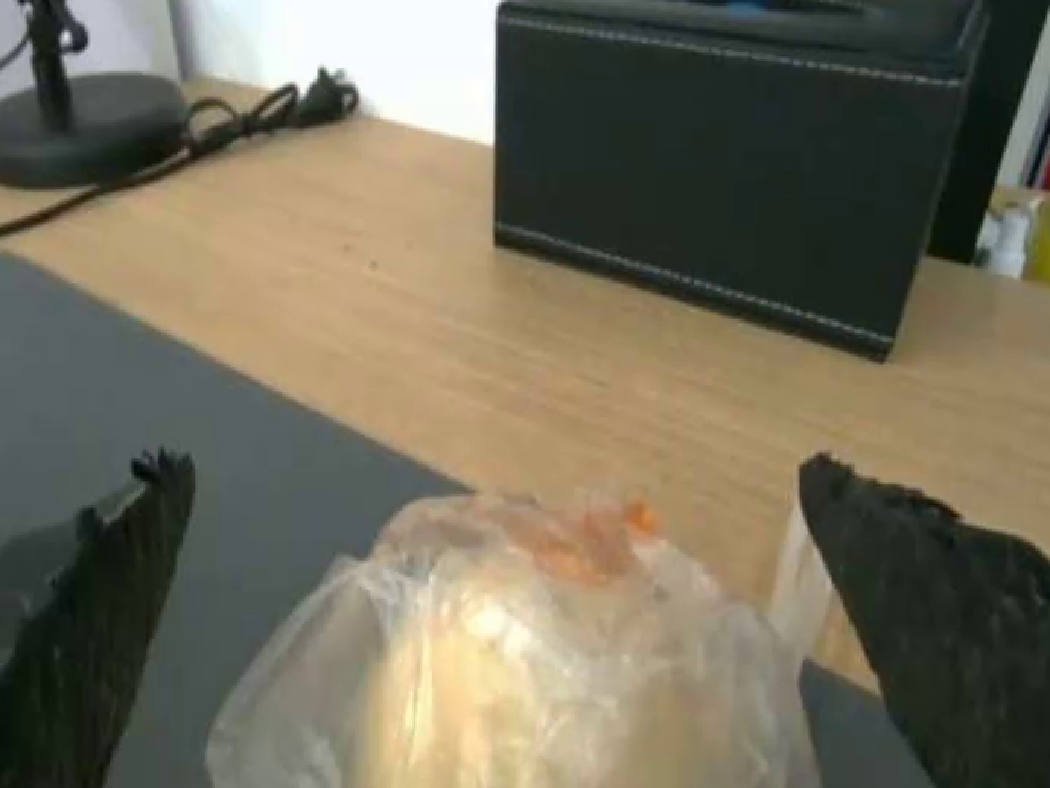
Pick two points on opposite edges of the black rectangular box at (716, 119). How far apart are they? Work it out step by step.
Actual size ≈ 20.2 cm
Edge pixels: (495, 59), (945, 181)
Size in pixels = sqrt((945 - 495)^2 + (181 - 59)^2) = 466 px
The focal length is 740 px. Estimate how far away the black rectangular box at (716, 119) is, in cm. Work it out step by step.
Distance = focal length * actual size / size in pixels = 740 * 20.2 / 466 = 32.1 cm
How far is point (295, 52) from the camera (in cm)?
62.5
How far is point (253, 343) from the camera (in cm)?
33.0
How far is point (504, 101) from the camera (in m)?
0.375
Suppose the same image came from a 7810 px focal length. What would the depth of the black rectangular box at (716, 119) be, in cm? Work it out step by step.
Distance = focal length * actual size / size in pixels = 7810 * 20.2 / 466 = 338.5 cm
